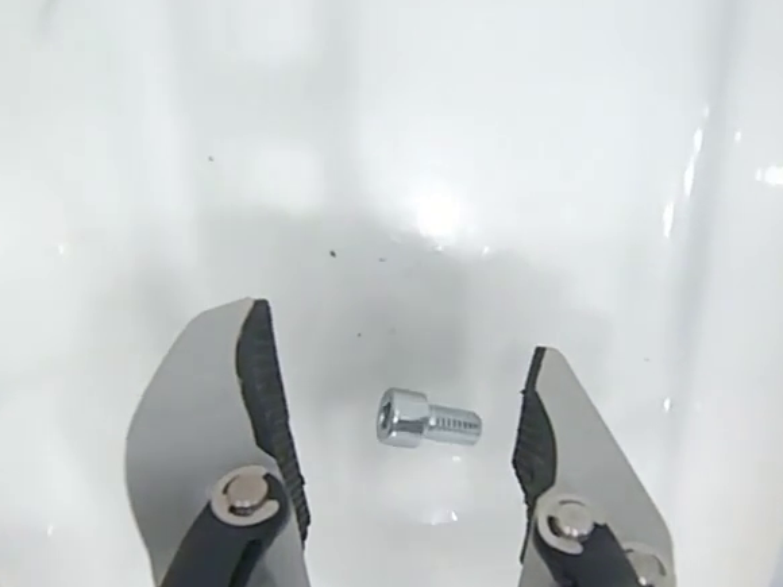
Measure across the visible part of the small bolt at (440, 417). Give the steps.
Actual size ≈ 2.4 cm
Opposite edges: (377, 417), (479, 417)
Apparent size = 479 - 377 = 102 px
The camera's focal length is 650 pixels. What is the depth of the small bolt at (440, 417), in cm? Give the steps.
Depth = focal length * actual size / apparent size = 650 * 2.4 / 102 = 15.3 cm
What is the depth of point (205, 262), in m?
0.132
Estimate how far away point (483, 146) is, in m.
0.122
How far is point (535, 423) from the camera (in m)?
0.118
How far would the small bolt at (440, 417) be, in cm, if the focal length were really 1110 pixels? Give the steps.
Depth = focal length * actual size / apparent size = 1110 * 2.4 / 102 = 26.1 cm
